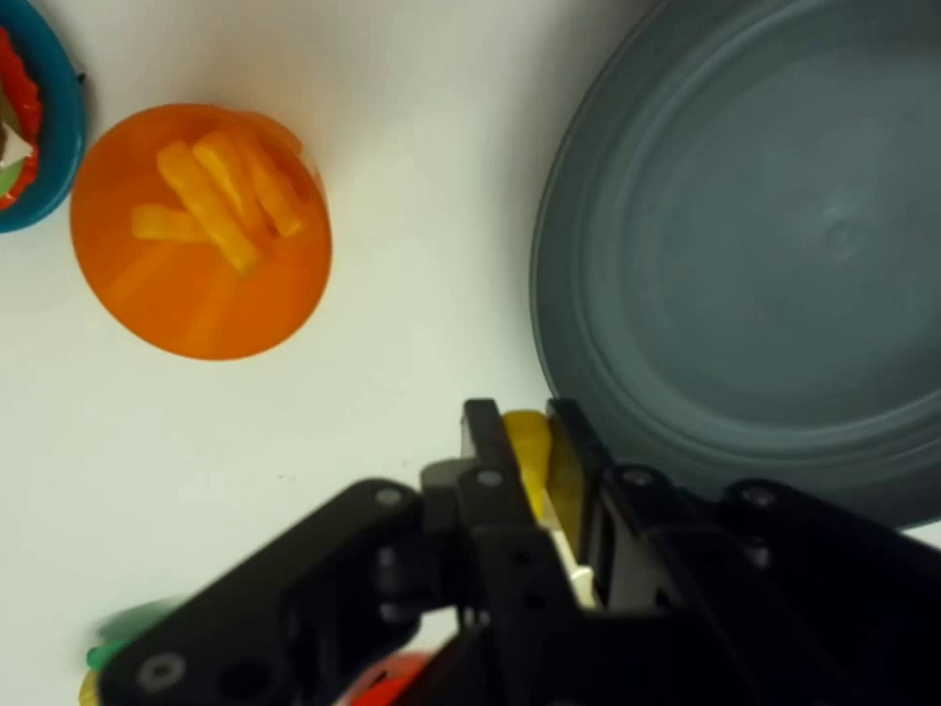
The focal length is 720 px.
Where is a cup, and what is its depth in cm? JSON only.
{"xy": [147, 304], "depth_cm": 23.7}
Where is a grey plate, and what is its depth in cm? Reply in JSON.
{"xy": [774, 234], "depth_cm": 28.8}
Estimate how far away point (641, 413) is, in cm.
31.5
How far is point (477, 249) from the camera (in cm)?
29.8
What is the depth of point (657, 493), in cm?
12.2
